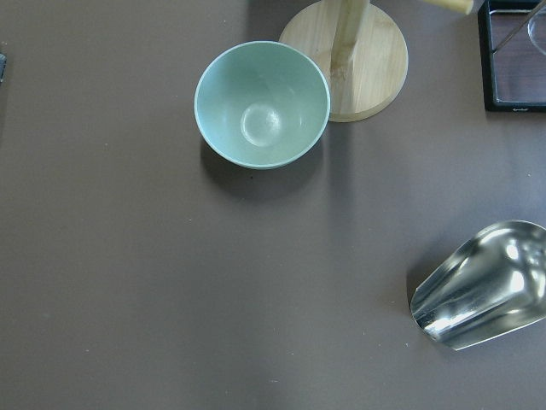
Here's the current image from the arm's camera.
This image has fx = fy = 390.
<question>Please report how much more distance separates the camera from point (182, 41) than from the metal scoop @ (483, 286).
(a) 8.7cm
(b) 4.6cm
(c) 2.4cm</question>
<answer>a</answer>
<question>How far off is point (480, 164) from the metal scoop @ (483, 286)?
(a) 13.5cm
(b) 6.2cm</question>
<answer>a</answer>
<question>How far is point (41, 260) from where the picture was taken?
(a) 176.5cm
(b) 86.3cm
(c) 42.2cm
(d) 20.7cm</question>
<answer>c</answer>
<question>what is distance of point (25, 363) to the camera
(a) 78.4cm
(b) 40.3cm</question>
<answer>b</answer>
<question>Estimate, in the real 3D scene, the distance from point (41, 260) to point (417, 329).
(a) 40.1cm
(b) 79.4cm
(c) 157.2cm</question>
<answer>a</answer>
<question>How far does point (285, 175) lie from the point of view of this shot?
(a) 21.9cm
(b) 11.1cm
(c) 86.3cm
(d) 43.5cm</question>
<answer>d</answer>
<question>Work out how far point (124, 203) is from the camera's viewpoint.
(a) 26.2cm
(b) 43.2cm
(c) 71.4cm</question>
<answer>b</answer>
<question>How far apart, point to point, are point (25, 363) and point (285, 175)?
(a) 51.0cm
(b) 33.3cm</question>
<answer>b</answer>
